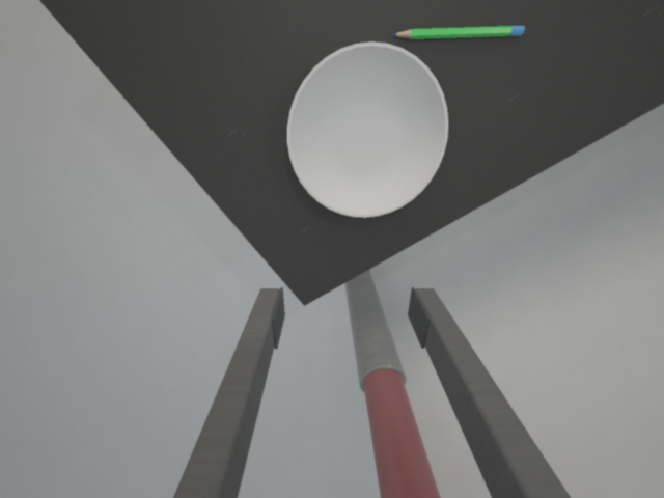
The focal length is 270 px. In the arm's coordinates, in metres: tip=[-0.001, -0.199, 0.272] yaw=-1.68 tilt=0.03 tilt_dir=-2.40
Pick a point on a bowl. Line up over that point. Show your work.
Bowl: at (367, 129)
Spot straight below the gripper: (331, 192)
Gap right in the picture ≈ 0.046 m
Gap up in the picture ≈ 0.075 m
Picture right, in the arm's axes = (cos(yaw), sin(yaw)) = (cos(-1.68), sin(-1.68)) = (-0.109, -0.994)
Picture up, in the arm's axes = (-sin(yaw), cos(yaw)) = (0.994, -0.109)
Move = gap right × picture right + gap up × picture up = 0.046 × (-0.109, -0.994) + 0.075 × (0.994, -0.109) = (0.070, -0.054) m
New position = tip + move = (-0.001, -0.199) + (0.070, -0.054) = (0.069, -0.253) m
Distance to move = √(0.070² + (-0.054)²) = 0.088 m
Already lined up (within 0.02 m)? 0.088 ≥ 0.02, so no
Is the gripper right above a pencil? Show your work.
Pencil: at (462, 32)
Spot straight below the gripper: (331, 192)
Gap right in the picture ≈ 0.143 m
Gap up in the picture ≈ 0.173 m
Picture right, in the arm's axes = (cos(yaw), sin(yaw)) = (cos(-1.68), sin(-1.68)) = (-0.109, -0.994)
Picture up, in the arm's axes = (-sin(yaw), cos(yaw)) = (0.994, -0.109)
Move = gap right × picture right + gap up × picture up = 0.143 × (-0.109, -0.994) + 0.173 × (0.994, -0.109) = (0.156, -0.161) m
New position = tip + move = (-0.001, -0.199) + (0.156, -0.161) = (0.155, -0.360) m
Distance to move = √(0.156² + (-0.161)²) = 0.224 m
Lined up (within 0.02 m)? 0.224 ≥ 0.02, so no
